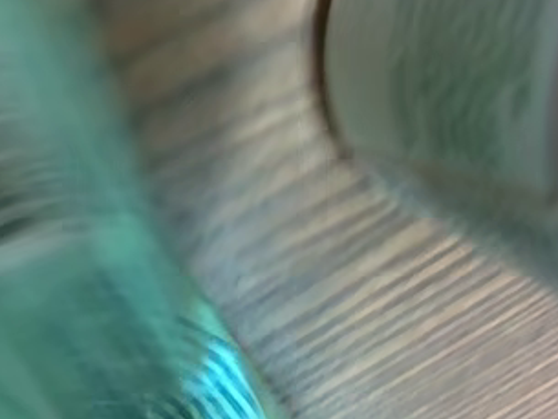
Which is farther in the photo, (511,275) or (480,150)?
(511,275)

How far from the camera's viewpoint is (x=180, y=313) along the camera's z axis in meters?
0.109

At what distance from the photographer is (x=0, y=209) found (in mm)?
89

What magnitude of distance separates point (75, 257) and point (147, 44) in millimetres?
37

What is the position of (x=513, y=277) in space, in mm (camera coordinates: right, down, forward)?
(52, 16, 146)

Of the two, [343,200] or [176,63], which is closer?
[176,63]

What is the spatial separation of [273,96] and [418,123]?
0.032 metres

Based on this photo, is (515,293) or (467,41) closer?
(467,41)

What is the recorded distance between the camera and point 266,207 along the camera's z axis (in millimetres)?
113

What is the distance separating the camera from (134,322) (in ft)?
0.340

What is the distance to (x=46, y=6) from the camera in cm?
8.5

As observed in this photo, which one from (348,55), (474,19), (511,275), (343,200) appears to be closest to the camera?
(474,19)

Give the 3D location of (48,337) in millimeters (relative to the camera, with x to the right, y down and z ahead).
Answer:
(-40, 22, 98)

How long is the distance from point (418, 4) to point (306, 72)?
1.20 inches

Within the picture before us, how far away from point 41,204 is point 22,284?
14mm

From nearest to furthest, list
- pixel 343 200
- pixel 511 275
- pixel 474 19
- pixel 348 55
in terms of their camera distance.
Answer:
1. pixel 474 19
2. pixel 348 55
3. pixel 343 200
4. pixel 511 275

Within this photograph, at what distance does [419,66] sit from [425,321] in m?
0.076

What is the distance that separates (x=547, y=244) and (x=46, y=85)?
7.0 cm

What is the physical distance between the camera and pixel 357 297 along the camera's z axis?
0.426 ft

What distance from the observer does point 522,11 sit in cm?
6.4

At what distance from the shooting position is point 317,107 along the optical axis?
0.111 meters

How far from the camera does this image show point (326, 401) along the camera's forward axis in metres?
0.137

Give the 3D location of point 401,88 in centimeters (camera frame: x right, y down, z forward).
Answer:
(1.6, -1.6, 8.4)
